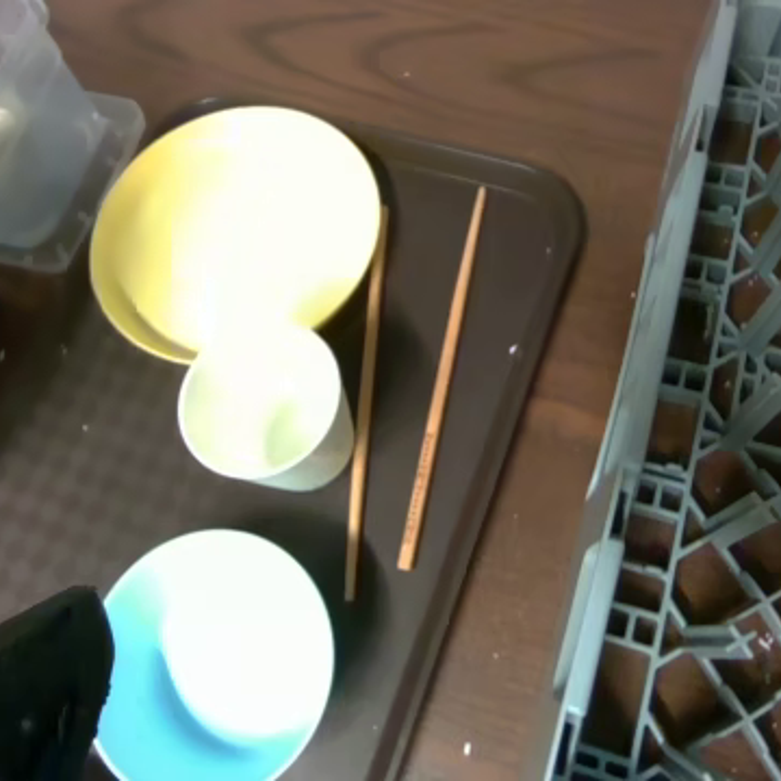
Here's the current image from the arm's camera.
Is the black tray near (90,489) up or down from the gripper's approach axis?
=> Shift down.
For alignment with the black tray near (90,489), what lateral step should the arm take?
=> Best guess: 20.6 cm left.
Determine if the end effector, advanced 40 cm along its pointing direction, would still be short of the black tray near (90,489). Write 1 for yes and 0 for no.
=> 0
